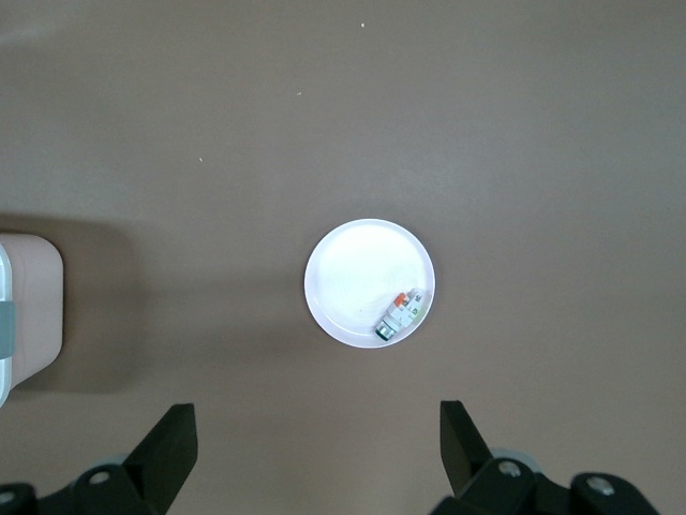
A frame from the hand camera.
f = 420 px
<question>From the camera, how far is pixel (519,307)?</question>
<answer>Approx. 60.7 centimeters</answer>
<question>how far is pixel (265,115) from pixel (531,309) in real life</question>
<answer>Approx. 47.5 centimeters</answer>
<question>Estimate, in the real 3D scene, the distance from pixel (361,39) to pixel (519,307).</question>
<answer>Approx. 44.4 centimeters</answer>
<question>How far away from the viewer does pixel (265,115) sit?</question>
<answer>Approx. 58.3 centimeters</answer>
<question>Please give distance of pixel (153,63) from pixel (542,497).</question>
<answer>Approx. 66.2 centimeters</answer>
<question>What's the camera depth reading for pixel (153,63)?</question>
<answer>Approx. 57.7 centimeters</answer>
